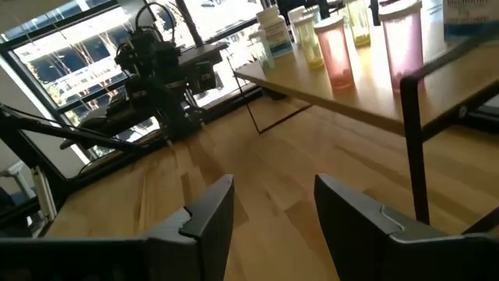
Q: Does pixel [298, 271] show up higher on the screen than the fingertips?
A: No.
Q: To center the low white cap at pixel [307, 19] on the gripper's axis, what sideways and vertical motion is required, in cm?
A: 6.2 right / 9.0 up
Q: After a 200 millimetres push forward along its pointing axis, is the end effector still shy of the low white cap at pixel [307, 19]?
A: Yes.
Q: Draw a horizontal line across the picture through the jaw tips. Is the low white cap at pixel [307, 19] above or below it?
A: Above.
